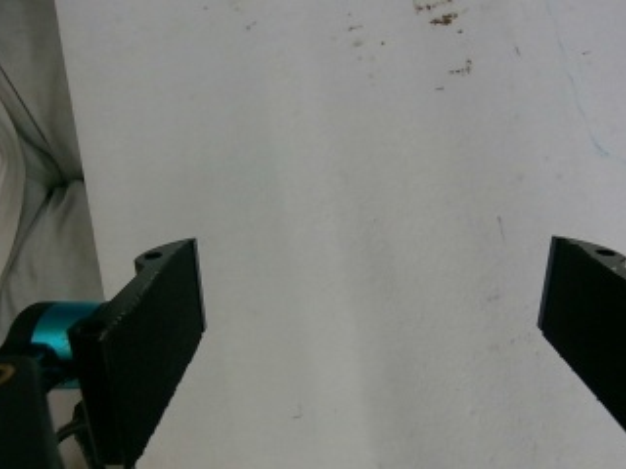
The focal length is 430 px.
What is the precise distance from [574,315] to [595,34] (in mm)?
238

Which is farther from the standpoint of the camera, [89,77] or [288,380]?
[89,77]

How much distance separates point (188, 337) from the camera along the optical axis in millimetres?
95

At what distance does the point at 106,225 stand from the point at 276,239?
105mm

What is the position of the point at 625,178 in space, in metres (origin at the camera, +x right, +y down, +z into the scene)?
(0.179, -0.032, 0.236)

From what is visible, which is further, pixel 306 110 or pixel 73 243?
pixel 73 243

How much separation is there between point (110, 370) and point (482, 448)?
8.93 inches

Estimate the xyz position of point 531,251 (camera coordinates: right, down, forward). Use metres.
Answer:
(0.124, 0.009, 0.237)

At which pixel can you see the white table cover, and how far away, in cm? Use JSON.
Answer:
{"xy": [353, 147], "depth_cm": 25.3}

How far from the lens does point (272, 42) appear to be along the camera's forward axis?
0.265 meters

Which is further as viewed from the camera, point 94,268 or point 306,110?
point 94,268

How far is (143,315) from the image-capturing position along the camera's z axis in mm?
76

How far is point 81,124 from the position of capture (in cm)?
27.2

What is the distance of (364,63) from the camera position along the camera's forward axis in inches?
10.14

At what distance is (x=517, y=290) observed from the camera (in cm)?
23.6

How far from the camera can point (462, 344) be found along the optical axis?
23.6 centimetres

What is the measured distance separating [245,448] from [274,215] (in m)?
0.134

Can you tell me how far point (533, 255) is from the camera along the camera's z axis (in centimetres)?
23.7
